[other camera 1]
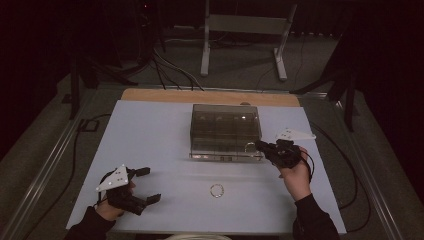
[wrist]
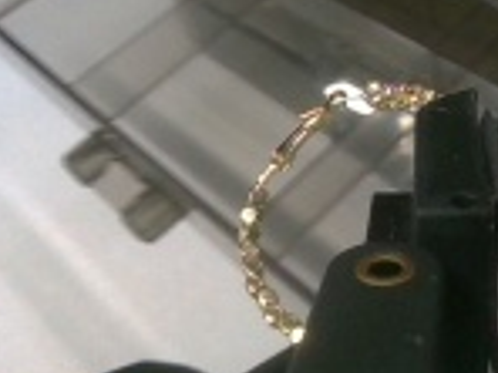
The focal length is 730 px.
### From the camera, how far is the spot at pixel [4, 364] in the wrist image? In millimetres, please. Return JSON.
{"answer_mm": 264}

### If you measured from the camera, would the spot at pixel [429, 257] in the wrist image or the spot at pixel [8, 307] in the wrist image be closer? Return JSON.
{"answer": "spot at pixel [429, 257] in the wrist image"}

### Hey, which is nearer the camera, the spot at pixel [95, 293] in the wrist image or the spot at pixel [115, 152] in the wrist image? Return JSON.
{"answer": "spot at pixel [115, 152] in the wrist image"}

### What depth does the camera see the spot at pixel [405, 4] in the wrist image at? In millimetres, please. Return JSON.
{"answer_mm": 184}

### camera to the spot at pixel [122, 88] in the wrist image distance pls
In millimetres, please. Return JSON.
{"answer_mm": 329}

